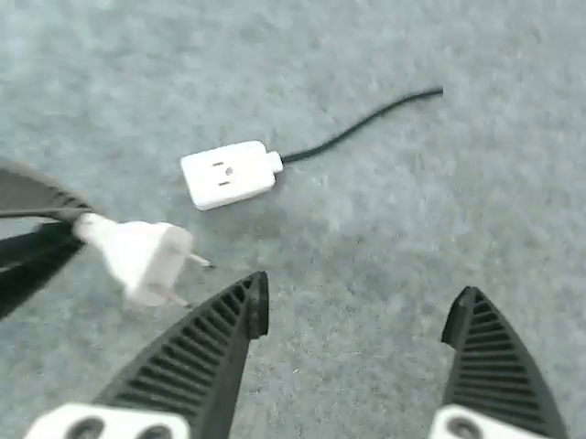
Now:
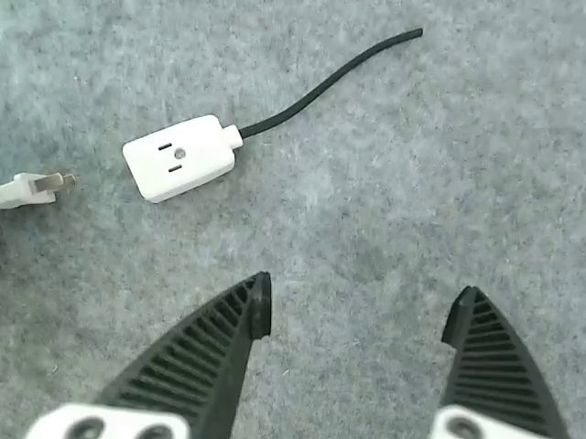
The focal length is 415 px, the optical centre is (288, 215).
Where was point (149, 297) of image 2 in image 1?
[187, 291]
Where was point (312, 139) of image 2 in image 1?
[340, 172]
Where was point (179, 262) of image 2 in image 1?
[215, 264]
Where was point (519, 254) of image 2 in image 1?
[506, 294]
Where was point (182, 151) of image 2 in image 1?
[231, 169]
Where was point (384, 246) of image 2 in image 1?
[391, 272]
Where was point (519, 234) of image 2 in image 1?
[508, 276]
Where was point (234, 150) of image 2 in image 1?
[275, 173]
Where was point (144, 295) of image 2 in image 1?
[183, 289]
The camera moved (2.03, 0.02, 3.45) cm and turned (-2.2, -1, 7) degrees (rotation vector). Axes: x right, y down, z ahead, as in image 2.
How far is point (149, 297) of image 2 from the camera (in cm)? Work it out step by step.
In image 1: (187, 291)
Lens distortion: small
With the camera's turn undone = (187, 291) rotated by (2.2, 1, -7) degrees = (204, 286)
Parallax in x = 204 − 149 = 55 px
Pixels from centre = 204 − 288 = -84 px
Depth = (focal length × move right − pixels from centre × move ahead) / parallax = (415 × 2.03 − (-84) × 3.45) / 55 = (842.45 − (-289.8)) / 55 = 1132.25 / 55 = 20.6 cm
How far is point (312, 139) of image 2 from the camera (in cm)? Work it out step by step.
In image 1: (340, 172)
Lens distortion: small
With the camera's turn undone = (340, 172) rotated by (2.2, 1, -7) degrees = (341, 149)
Parallax in x = 341 − 312 = 29 px
Pixels from centre = 341 − 288 = 53 px
Depth = (focal length × move right − pixels from centre × move ahead) / parallax = (415 × 2.03 − 53 × 3.45) / 29 = (842.45 − 182.85) / 29 = 659.6 / 29 = 22.7 cm
